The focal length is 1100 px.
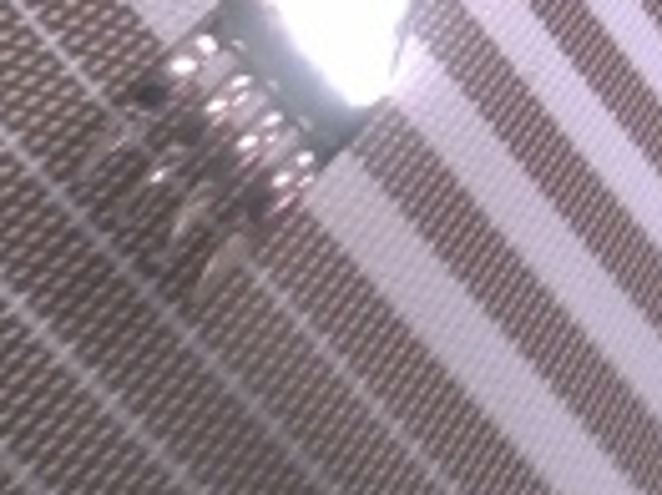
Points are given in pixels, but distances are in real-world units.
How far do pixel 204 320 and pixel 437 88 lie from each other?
0.050m

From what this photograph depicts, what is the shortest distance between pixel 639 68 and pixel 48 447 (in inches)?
4.43

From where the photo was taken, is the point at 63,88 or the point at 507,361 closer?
the point at 63,88

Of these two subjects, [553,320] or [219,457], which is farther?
[553,320]

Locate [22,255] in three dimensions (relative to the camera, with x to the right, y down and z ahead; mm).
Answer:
(-33, 1, 116)

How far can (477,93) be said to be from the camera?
15.8 centimetres

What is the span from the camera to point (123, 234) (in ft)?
0.403

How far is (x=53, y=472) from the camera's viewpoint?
0.113 metres

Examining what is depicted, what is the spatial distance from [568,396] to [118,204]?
0.069 m

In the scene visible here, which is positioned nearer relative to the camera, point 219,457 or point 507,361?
point 219,457

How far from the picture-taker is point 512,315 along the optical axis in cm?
15.2

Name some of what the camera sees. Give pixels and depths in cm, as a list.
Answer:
- fork [346, 37]: 14.1 cm

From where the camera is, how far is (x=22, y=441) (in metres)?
0.112

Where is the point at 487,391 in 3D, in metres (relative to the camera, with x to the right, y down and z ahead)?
(0.020, 0.019, 0.147)

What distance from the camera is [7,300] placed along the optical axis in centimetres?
11.4

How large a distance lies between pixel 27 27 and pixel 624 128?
94mm

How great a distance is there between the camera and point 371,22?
144 millimetres

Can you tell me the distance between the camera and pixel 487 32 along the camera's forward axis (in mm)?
162
